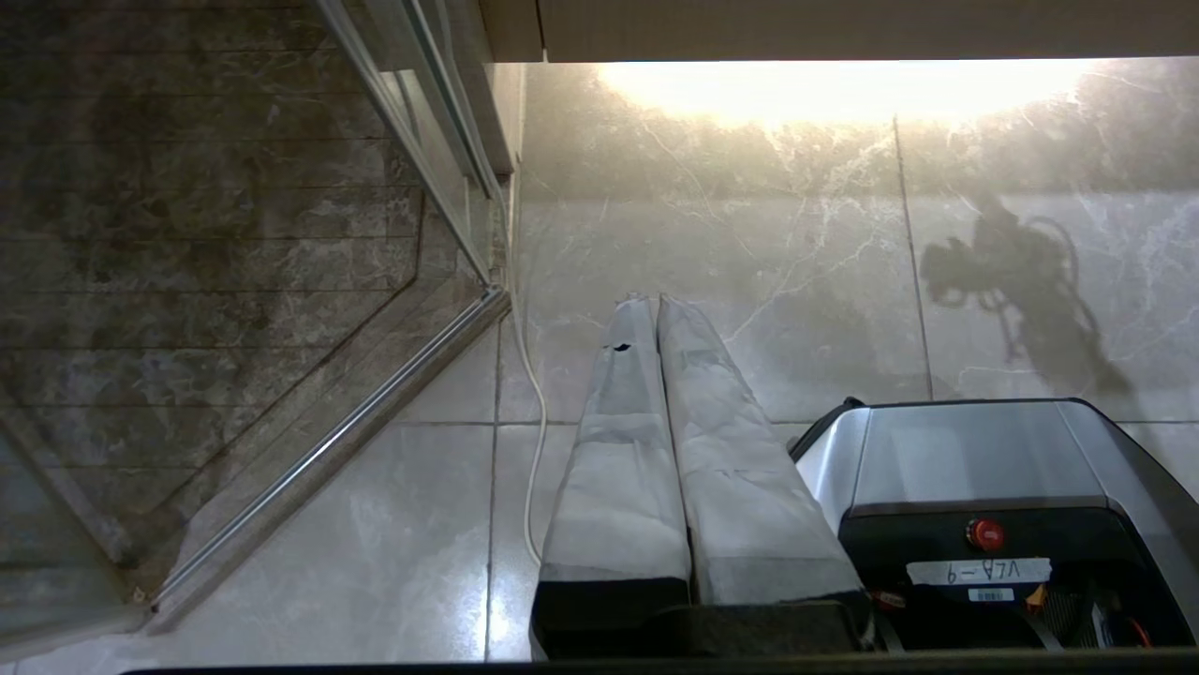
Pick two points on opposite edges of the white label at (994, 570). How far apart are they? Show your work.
Physical span ≈ 12.7 cm
Endpoints: (909, 574), (1051, 569)
Span in the image = √((1051 - 909)² + (574 - 569)²) = 142 px
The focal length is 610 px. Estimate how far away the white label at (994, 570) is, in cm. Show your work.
Depth = focal length × physical span / span in the image = 610 × 12.7 / 142 = 54.6 cm
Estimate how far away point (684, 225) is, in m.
0.880
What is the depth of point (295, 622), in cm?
75.2
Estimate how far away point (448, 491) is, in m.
0.790
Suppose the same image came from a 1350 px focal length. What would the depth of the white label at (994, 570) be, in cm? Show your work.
Depth = focal length × physical span / span in the image = 1350 × 12.7 / 142 = 120.7 cm
